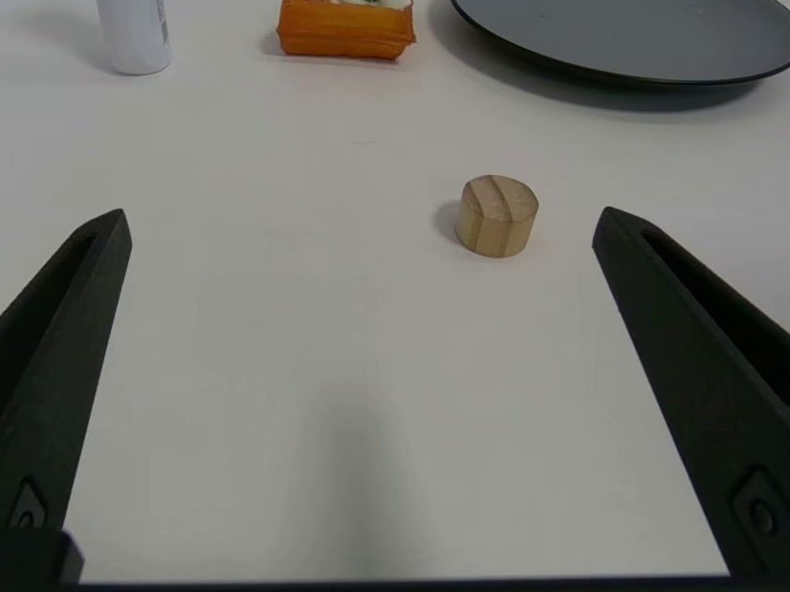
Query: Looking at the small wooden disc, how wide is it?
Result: 31 mm.
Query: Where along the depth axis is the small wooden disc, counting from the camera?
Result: 258 mm.
